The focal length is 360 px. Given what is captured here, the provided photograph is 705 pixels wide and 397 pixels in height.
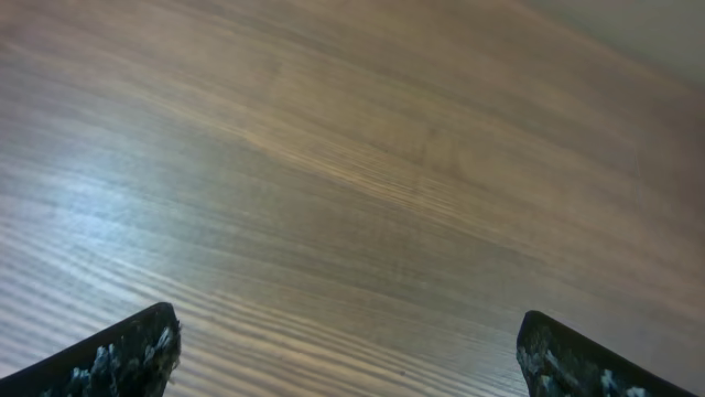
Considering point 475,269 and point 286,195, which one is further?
point 475,269

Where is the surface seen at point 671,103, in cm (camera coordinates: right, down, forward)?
(47.3, -14.3, 52.5)

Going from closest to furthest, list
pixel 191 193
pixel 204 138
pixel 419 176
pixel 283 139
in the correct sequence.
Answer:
pixel 191 193 < pixel 204 138 < pixel 283 139 < pixel 419 176

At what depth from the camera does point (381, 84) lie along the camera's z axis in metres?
0.38

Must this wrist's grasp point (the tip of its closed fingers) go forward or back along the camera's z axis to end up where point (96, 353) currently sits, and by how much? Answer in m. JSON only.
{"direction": "back", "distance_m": 0.030}

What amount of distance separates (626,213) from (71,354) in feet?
1.65

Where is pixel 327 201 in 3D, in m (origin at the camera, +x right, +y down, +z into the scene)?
(-0.022, 0.001, 0.308)

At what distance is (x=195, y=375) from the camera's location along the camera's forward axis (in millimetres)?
234

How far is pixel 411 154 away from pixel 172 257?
8.95 inches

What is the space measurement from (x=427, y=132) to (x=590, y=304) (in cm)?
23.2

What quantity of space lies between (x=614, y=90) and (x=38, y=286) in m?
0.66

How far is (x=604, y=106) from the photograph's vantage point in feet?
1.56

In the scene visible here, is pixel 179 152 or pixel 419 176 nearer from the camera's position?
pixel 179 152

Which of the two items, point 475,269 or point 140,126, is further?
point 475,269

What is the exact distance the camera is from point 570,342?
7.5 cm

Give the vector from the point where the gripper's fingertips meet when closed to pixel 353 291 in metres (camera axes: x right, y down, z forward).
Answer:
(0.001, 0.039, 0.189)

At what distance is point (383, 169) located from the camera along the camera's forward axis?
1.105 ft

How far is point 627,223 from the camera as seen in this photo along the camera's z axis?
15.86 inches

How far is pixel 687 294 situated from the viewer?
1.269 ft

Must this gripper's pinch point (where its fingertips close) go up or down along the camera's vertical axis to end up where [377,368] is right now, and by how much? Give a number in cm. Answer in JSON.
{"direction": "down", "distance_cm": 9.3}

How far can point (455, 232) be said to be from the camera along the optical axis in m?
0.33

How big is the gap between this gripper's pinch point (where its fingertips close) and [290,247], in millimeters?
195

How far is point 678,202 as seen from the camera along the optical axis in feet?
1.45

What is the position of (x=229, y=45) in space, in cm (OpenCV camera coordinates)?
(-11.9, -14.8, 34.2)

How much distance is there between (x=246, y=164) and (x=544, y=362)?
264 millimetres

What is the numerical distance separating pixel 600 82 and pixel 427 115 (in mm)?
301

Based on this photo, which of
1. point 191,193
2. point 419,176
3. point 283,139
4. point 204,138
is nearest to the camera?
point 191,193
